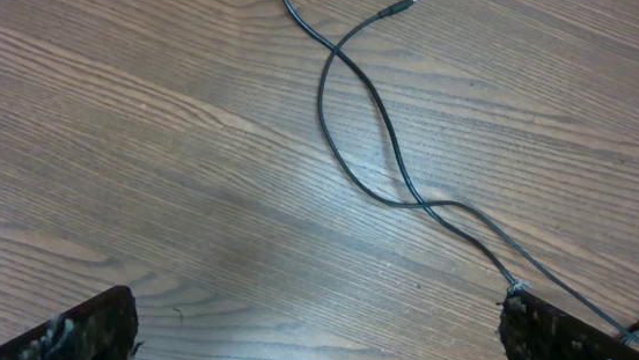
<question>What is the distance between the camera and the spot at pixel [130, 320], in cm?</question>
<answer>It's about 9.4 cm away.</answer>
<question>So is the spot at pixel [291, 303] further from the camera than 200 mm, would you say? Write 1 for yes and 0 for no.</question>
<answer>1</answer>
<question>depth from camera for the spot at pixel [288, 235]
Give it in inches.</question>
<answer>13.9 in or so.</answer>
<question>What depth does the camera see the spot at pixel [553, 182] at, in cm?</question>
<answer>About 37.6 cm.</answer>
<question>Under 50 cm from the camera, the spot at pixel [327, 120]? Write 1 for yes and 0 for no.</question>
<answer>1</answer>
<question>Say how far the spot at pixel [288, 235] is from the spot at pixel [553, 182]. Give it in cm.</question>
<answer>About 27.1 cm.</answer>
